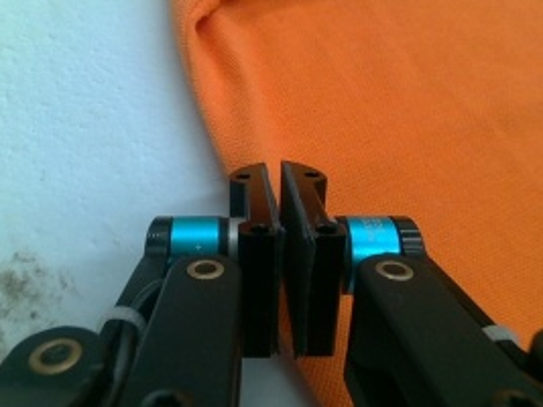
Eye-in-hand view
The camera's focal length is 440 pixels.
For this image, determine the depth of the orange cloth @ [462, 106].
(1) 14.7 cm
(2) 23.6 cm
(1)

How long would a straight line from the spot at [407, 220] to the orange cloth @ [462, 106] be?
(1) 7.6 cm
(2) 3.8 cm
(1)

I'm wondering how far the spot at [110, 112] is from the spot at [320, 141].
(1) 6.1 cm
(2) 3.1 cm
(1)

